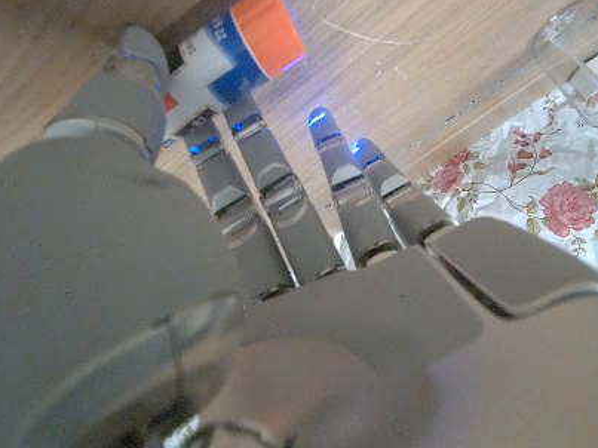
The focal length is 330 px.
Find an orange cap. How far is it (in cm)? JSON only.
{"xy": [261, 17], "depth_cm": 11.3}
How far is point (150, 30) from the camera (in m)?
0.123
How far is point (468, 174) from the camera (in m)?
0.638
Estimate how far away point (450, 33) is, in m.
0.240
